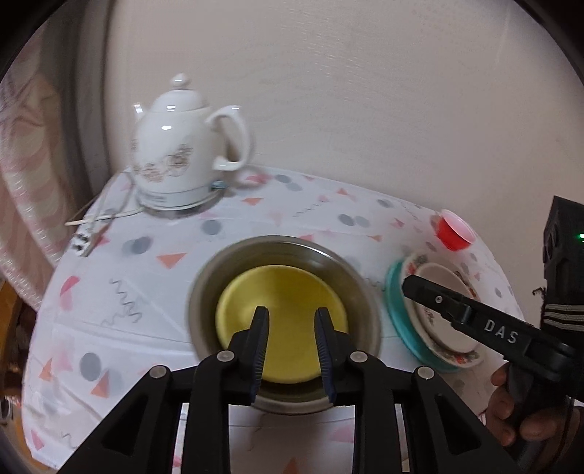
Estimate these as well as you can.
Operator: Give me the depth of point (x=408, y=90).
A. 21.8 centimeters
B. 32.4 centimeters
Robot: B
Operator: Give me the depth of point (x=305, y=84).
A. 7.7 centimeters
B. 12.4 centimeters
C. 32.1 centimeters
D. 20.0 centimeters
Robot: C
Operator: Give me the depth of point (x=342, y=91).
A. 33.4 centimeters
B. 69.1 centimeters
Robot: A
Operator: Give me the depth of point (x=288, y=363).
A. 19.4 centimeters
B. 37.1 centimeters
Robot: A
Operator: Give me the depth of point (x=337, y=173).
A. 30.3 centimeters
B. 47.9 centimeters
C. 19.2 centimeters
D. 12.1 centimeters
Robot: B
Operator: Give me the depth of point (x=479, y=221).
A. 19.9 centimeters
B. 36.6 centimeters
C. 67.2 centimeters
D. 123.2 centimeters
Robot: C
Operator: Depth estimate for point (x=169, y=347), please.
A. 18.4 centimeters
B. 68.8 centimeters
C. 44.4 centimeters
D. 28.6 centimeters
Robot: A
